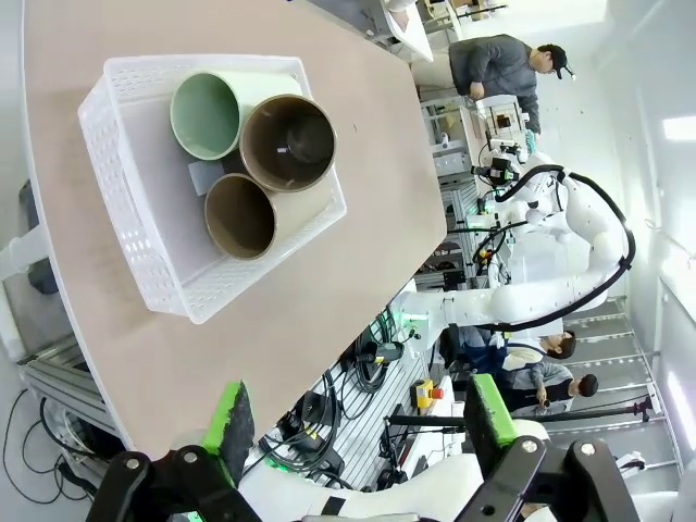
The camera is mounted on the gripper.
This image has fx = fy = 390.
Find the depth of the white basket at pixel (121, 206). A rough figure will do. -> 27 cm
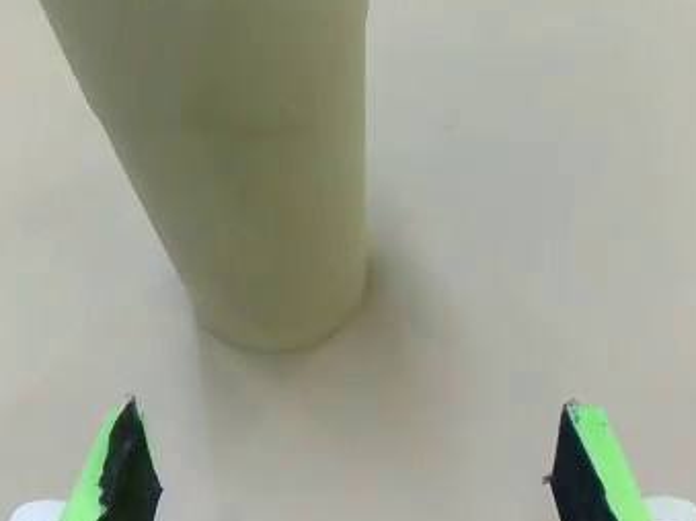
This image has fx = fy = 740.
Find the depth of the cup at pixel (226, 74). A rough figure will do. -> 16 cm
